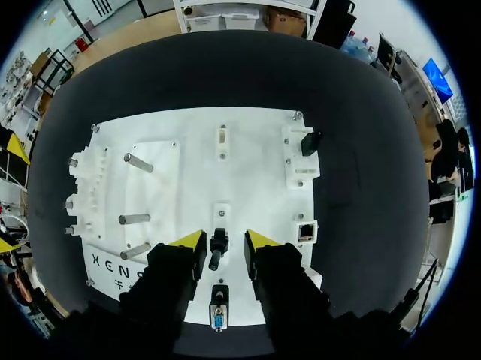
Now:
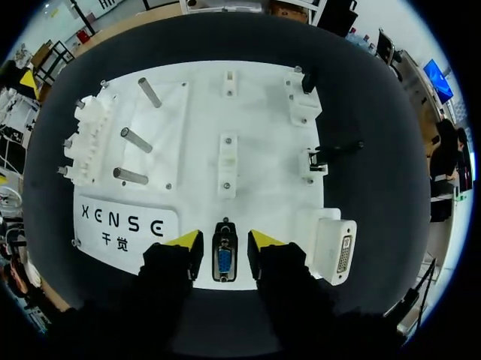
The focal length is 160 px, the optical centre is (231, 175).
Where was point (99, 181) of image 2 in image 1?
[105, 237]
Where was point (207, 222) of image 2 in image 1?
[206, 281]
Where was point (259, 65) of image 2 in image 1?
[255, 112]
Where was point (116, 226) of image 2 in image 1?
[127, 276]
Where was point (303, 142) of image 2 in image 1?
[297, 207]
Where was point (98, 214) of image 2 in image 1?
[109, 264]
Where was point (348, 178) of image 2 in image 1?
[341, 232]
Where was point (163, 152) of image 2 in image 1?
[161, 221]
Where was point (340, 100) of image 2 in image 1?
[341, 144]
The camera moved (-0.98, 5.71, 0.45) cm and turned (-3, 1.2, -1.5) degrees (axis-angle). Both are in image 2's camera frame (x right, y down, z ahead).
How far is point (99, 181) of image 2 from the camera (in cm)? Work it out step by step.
In image 1: (105, 237)
Lens distortion: too large to triangulate
Depth ≈ 13.3 cm
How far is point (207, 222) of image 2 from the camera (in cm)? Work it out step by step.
In image 1: (206, 281)
Lens distortion: too large to triangulate
Depth ≈ 12.9 cm
